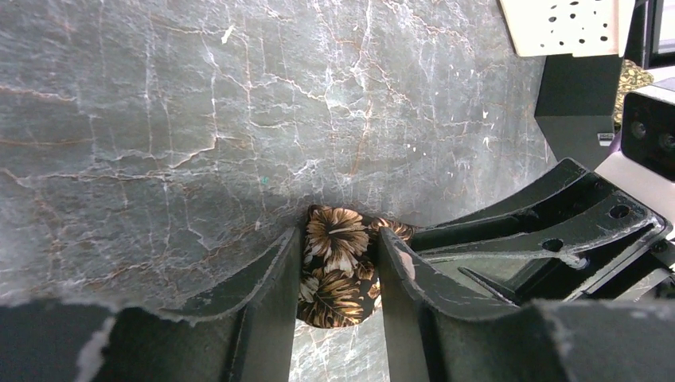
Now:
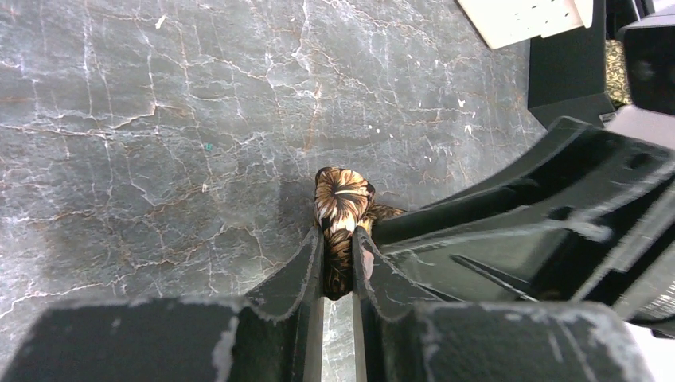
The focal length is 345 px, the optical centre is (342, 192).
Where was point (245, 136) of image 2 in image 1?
[299, 165]
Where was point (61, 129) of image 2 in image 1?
[119, 173]
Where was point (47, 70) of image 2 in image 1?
[105, 102]
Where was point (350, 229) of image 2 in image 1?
moved
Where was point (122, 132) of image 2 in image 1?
[181, 171]
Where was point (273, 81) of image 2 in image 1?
[330, 101]
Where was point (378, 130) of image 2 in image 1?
[414, 149]
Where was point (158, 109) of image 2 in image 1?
[218, 141]
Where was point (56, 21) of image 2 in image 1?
[116, 38]
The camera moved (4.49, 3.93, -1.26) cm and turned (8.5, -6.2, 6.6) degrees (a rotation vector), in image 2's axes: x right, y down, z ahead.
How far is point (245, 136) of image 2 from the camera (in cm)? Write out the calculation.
In image 1: (299, 165)
Lens distortion: small
Corrected for the turn = (299, 165) rotated by (-8.5, 6.2, -6.6) degrees = (337, 219)
Disparity in x = 337 - 245 = 92 px
Pixels from centre = 337 - 342 = -5 px
Depth = (focal length * move right - pixels from centre * move ahead) / disparity = (345 * 4.49 - (-5) * (-1.26)) / 92 = (1549.05 - 6.3) / 92 = 1542.75 / 92 = 16.8 cm
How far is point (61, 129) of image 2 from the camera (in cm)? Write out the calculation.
In image 1: (119, 173)
Lens distortion: small
Corrected for the turn = (119, 173) rotated by (-8.5, 6.2, -6.6) degrees = (169, 246)
Disparity in y = 246 - 129 = 117 px
Pixels from centre = 246 - 192 = 54 px
Depth = (focal length * move down - pixels from centre * move ahead) / disparity = (345 * 3.93 - 54 * (-1.26)) / 117 = (1355.85 - (-68.04)) / 117 = 1423.89 / 117 = 12.2 cm
